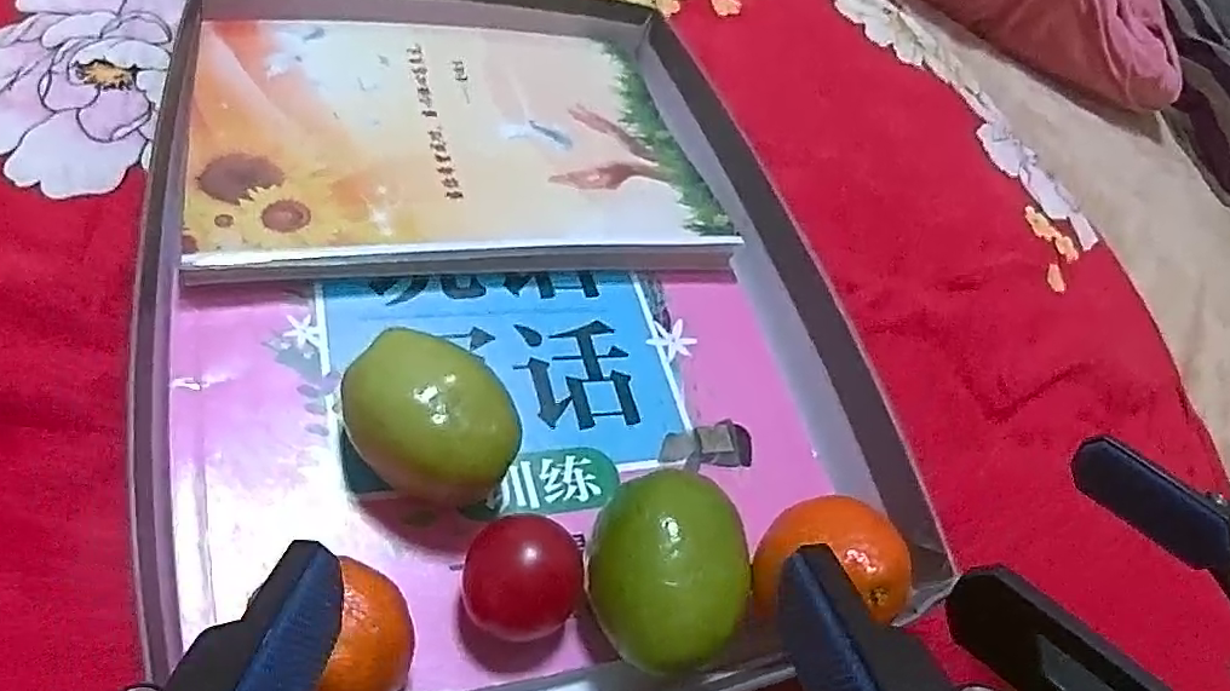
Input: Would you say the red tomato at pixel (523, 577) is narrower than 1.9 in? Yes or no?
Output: yes
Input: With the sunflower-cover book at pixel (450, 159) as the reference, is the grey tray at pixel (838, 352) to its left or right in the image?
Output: right
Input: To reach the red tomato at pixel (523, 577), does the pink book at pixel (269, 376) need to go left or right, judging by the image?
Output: right
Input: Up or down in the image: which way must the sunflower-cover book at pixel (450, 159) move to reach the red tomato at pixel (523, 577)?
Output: down
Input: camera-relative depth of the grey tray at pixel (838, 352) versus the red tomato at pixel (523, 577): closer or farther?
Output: farther
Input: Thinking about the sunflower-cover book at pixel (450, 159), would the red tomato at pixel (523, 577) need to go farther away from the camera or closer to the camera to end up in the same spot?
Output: farther
